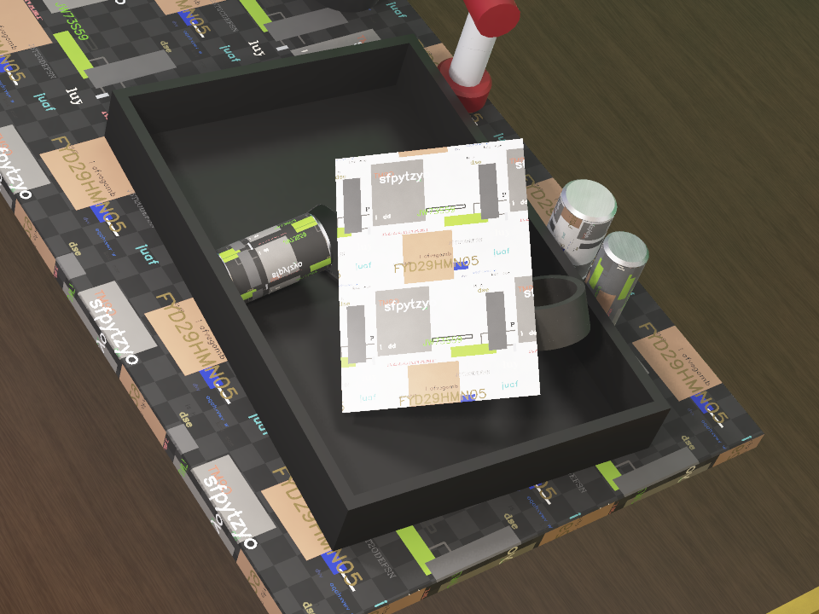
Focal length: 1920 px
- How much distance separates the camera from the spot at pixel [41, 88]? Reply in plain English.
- Looks like 7.4 ft.
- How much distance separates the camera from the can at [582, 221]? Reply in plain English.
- Looks like 7.1 ft.
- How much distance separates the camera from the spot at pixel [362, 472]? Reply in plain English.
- Looks like 6.6 ft.
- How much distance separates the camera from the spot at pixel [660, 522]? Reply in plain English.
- Looks like 10.7 ft.
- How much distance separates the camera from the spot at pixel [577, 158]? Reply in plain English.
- Looks like 12.4 ft.
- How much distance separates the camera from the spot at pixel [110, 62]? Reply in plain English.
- Looks like 7.6 ft.
